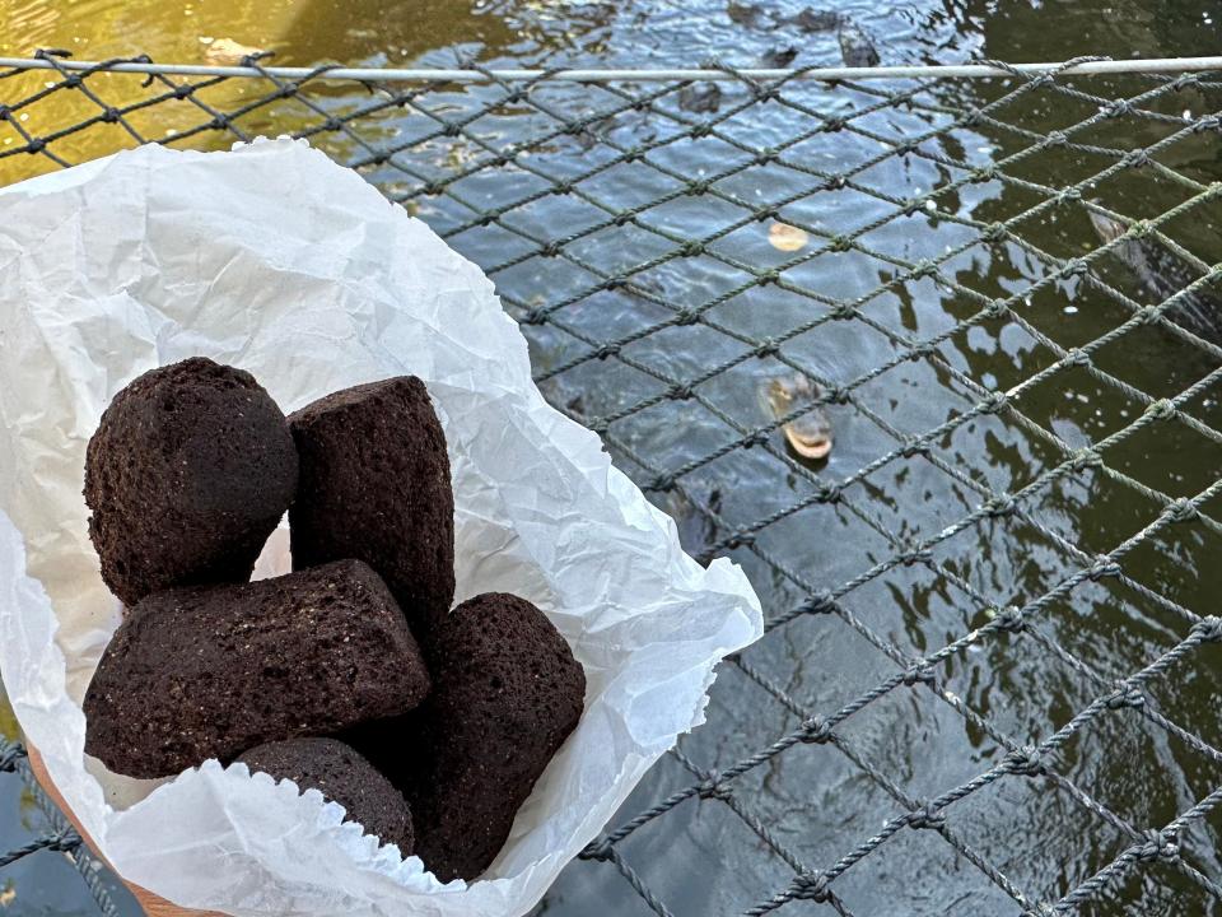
Does the camera see the spot at pixel column 433, row 285 from a shorter distance than the spot at pixel column 304, row 675?
no
The brown food block located at column 250, row 668 closer than 40 cm to the lens?
yes
How far is the spot at pixel column 147, row 271 from me, looking through this camera?
~32.2 cm
